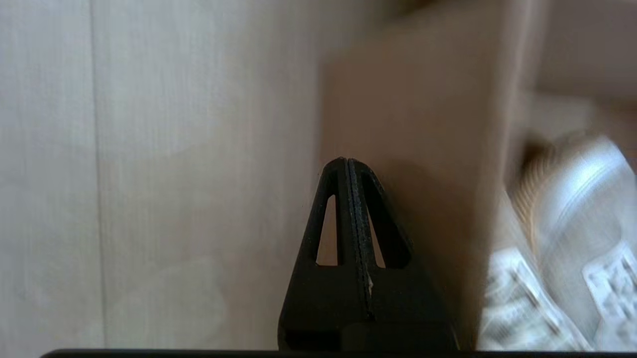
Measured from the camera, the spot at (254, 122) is 7.4 inches away.
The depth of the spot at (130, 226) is 6.9 inches.
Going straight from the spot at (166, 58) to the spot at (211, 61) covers 0.9 inches.
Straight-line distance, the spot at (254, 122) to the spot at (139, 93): 2.3 inches.
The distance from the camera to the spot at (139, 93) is 6.5 inches.
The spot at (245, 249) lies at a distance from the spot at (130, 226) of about 2.5 inches.
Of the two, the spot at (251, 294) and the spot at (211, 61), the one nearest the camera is the spot at (211, 61).
